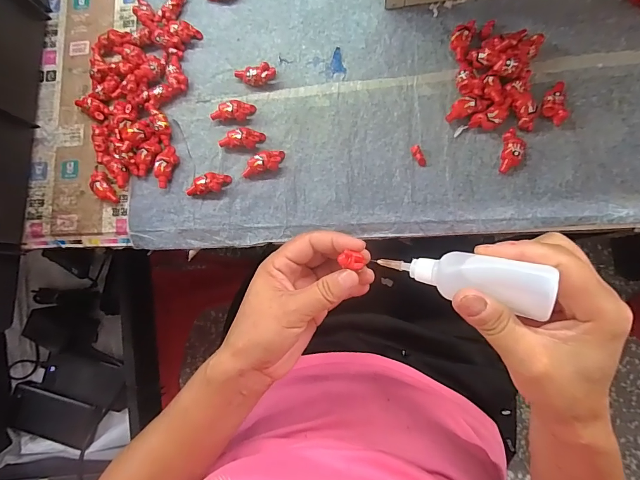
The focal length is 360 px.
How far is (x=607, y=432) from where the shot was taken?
0.237 meters

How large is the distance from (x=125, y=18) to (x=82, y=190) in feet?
0.627

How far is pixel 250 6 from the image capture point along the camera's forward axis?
1.185 ft

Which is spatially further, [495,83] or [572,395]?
[495,83]

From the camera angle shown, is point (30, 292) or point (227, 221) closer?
point (227, 221)

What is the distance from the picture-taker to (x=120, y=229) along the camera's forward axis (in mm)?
358

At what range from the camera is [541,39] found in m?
0.305

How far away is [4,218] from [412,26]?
16.83 inches

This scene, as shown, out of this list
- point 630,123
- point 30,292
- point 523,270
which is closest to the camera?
point 523,270

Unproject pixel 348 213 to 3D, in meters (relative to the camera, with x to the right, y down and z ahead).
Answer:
(0.025, -0.025, 0.330)

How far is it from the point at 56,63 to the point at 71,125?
7.7cm

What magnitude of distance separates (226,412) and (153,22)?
14.58 inches

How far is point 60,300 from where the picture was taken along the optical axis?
2.031 ft

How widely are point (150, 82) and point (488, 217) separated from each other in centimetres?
34.4

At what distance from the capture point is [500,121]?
1.013ft

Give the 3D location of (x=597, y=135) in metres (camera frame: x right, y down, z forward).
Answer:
(0.235, -0.089, 0.307)

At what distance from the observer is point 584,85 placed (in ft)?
1.025

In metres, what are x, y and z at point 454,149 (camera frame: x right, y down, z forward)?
(0.119, -0.081, 0.322)

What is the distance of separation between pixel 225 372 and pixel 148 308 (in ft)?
1.221

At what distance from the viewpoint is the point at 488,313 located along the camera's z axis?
21.3 cm

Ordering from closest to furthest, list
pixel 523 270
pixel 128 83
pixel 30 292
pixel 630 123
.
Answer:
1. pixel 523 270
2. pixel 630 123
3. pixel 128 83
4. pixel 30 292

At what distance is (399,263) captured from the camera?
25.3 cm

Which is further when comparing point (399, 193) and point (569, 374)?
point (399, 193)
